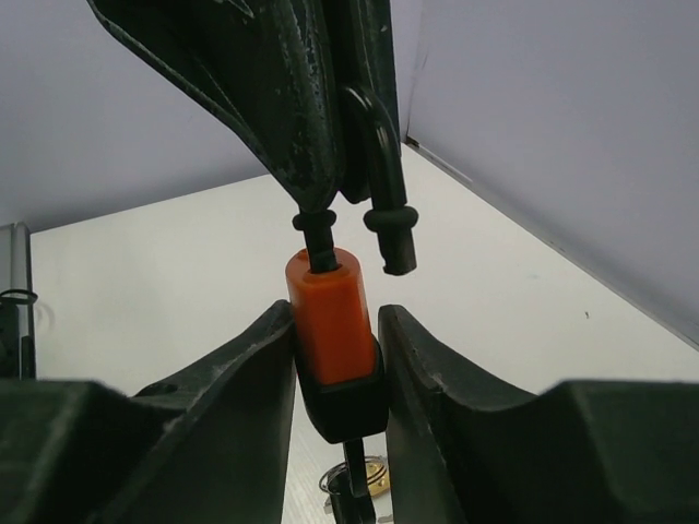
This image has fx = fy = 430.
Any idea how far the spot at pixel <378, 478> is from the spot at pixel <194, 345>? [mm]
258
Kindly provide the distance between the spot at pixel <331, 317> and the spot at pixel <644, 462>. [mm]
76
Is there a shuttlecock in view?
No, there is no shuttlecock in view.
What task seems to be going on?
Gripping and handling an orange-and-black object
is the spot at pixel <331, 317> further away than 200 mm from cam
no
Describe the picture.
Dark gripper fingers hold an orange-and-black object below a black tool with two prongs, above a white surface with a gold-colored item and metal rings near the bottom.
